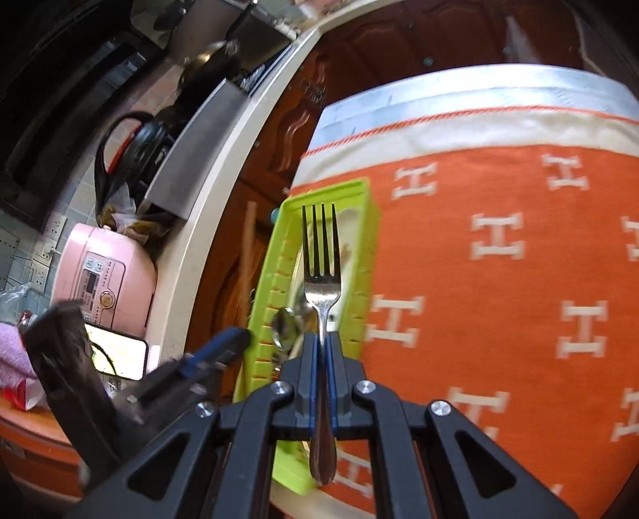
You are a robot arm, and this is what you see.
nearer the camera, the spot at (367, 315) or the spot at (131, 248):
spot at (367, 315)
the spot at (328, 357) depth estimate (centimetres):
10
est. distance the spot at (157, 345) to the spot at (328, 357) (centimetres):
32
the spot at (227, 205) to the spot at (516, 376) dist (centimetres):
45
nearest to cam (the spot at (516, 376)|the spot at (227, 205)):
spot at (516, 376)
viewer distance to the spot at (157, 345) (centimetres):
30
